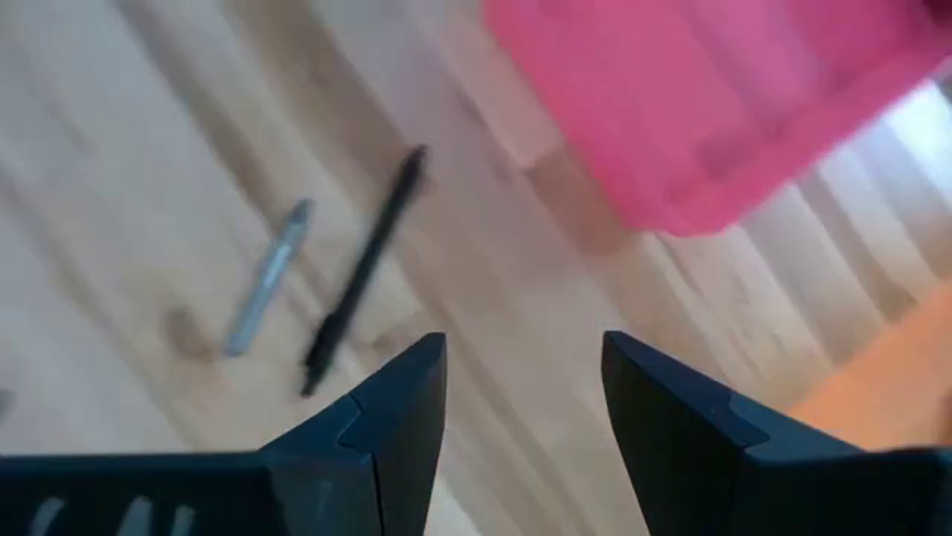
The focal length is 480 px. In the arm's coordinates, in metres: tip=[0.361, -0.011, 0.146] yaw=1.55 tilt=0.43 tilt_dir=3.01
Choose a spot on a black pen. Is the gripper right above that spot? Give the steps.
Black pen: pixel (332, 332)
Spot straight below the gripper: (490, 323)
Offset right in the image ≈ -0.083 m
Offset up in the image ≈ -0.005 m
Image right, in the arm's axes = (cos(yaw), sin(yaw)) = (cos(1.55), sin(1.55)) = (0.021, 1.000)
Image up, in the arm's axes = (-sin(yaw), cos(yaw)) = (-1.000, 0.021)
Move = offset right × image right + offset up × image up = -0.083 × (0.021, 1.000) + (-0.005) × (-1.000, 0.021) = (0.003, -0.083) m
Goal = tip + move = (0.361, -0.011) + (0.003, -0.083) = (0.364, -0.094) m
Length of the move = √(0.003² + (-0.083)²) = 0.083 m
Lined up (within 0.02 m)? 0.083 ≥ 0.02, so no
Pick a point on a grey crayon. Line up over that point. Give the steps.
Grey crayon: pixel (289, 240)
Spot straight below the gripper: (490, 323)
Offset right in the image ≈ -0.107 m
Offset up in the image ≈ 0.044 m
Image right, in the arm's axes = (cos(yaw), sin(yaw)) = (cos(1.55), sin(1.55)) = (0.021, 1.000)
Image up, in the arm's axes = (-sin(yaw), cos(yaw)) = (-1.000, 0.021)
Move = offset right × image right + offset up × image up = -0.107 × (0.021, 1.000) + 0.044 × (-1.000, 0.021) = (-0.046, -0.106) m
Goal = tip + move = (0.361, -0.011) + (-0.046, -0.106) = (0.315, -0.117) m
Length of the move = √((-0.046)² + (-0.106)²) = 0.116 m
Lined up before the move (within 0.02 m)? 0.116 ≥ 0.02, so no
